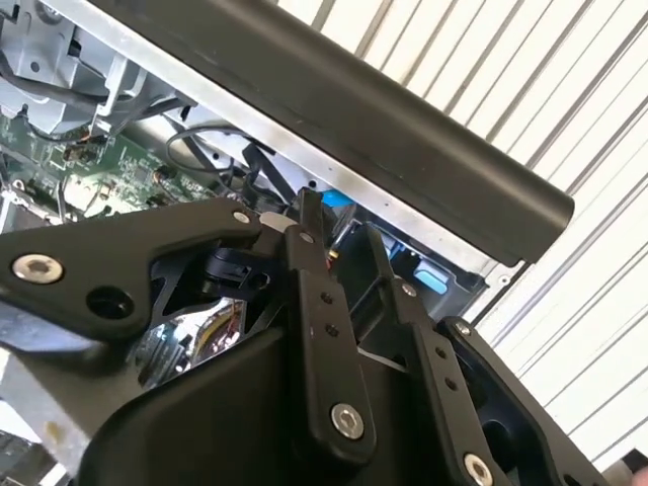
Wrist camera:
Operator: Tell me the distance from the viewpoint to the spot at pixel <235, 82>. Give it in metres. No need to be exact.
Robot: Roughly 0.16 metres.
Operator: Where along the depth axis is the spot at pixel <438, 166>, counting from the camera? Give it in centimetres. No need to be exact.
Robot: Roughly 16 centimetres.
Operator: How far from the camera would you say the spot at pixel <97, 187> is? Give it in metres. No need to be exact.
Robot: Roughly 0.36 metres.
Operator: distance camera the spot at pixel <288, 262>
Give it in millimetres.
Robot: Roughly 105 millimetres.
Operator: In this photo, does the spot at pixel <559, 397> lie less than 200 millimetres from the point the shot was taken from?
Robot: No.
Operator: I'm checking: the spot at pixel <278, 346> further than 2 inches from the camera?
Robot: Yes.
